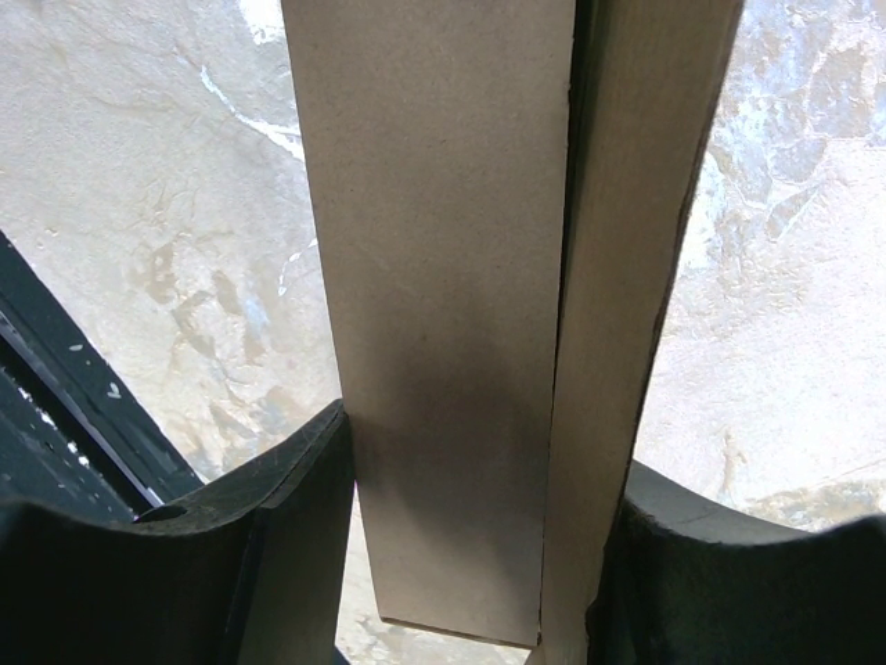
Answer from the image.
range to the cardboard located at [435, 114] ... 93 mm.
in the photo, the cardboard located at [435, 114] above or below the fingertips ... Above.
